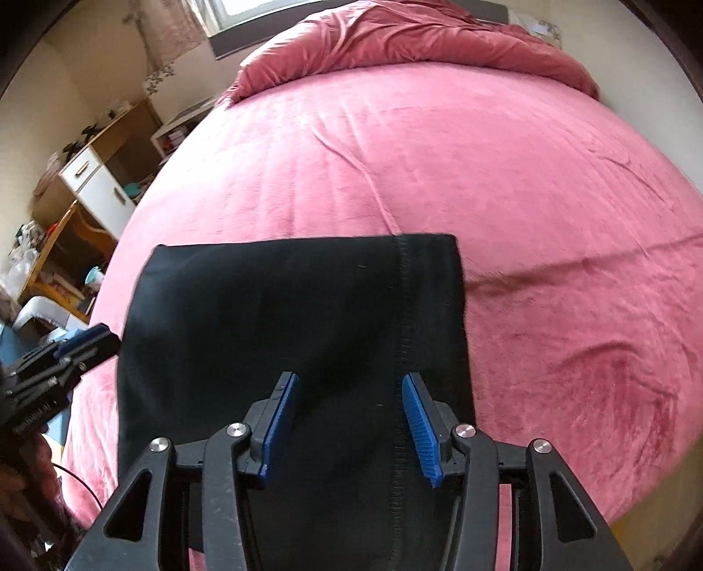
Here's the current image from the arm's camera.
What distance separates pixel <511, 312> from the camera, in inches? Reply in plain English.

About 7.6 inches.

Along the viewing direction, how far away is pixel <153, 238>, in inches? Reply in plain English.

13.7 inches or so.

What's the as-the-crow-flies distance from pixel <286, 482> to the pants seen at <286, 316>, in inches? Reply in plain English.

I'd say 3.9 inches.

What depth does the camera see pixel <345, 171> at, in inches? Reply in plain English.

12.3 inches from the camera.

Is pixel <431, 497> less than 10 inches from the camera? Return a boolean.

True

Which is closer to where the photo was taken from, the pants seen at <286, 316> or pixel <286, 482>? Reply in plain English.

Looks like pixel <286, 482>.

